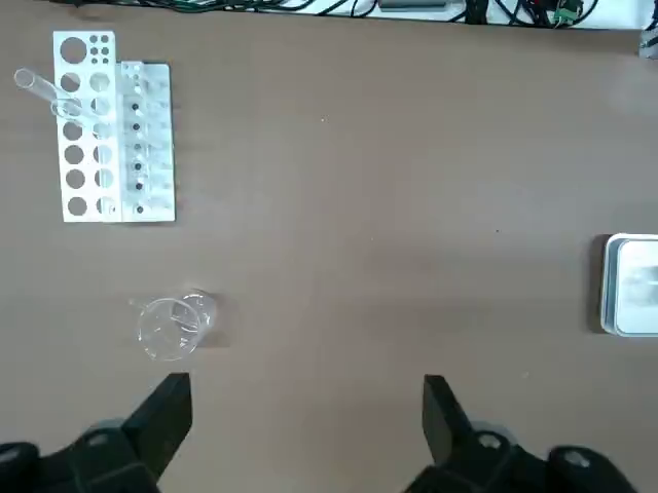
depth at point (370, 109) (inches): 22.7
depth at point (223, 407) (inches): 23.3
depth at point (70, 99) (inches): 18.3
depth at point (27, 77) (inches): 16.0
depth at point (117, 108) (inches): 18.9
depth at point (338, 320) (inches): 23.2
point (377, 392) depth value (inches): 23.5
